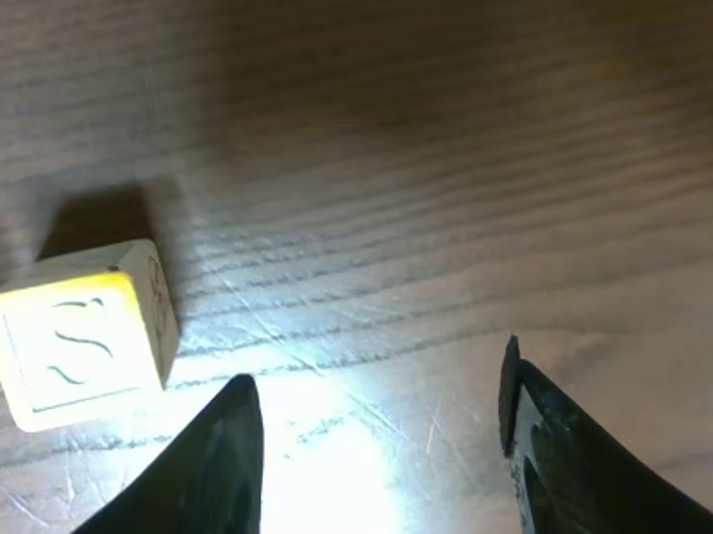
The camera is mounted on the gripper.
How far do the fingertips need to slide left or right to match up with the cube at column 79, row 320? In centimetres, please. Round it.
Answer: Left: 6 cm.
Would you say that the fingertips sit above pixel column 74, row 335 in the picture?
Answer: No.
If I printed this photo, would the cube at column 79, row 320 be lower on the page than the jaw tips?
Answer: No.
